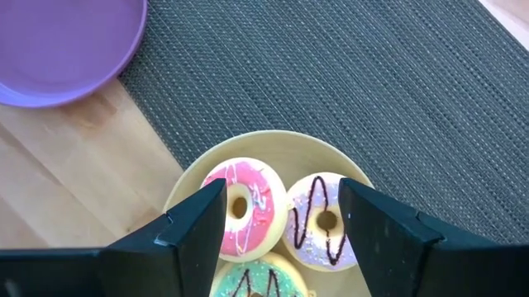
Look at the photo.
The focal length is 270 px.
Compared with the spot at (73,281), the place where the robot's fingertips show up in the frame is higher.
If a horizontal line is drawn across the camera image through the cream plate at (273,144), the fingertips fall below it.
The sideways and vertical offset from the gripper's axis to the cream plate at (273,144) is 0.002 m to the left and 0.027 m down.
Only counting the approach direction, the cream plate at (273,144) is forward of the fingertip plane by 0.135 m.
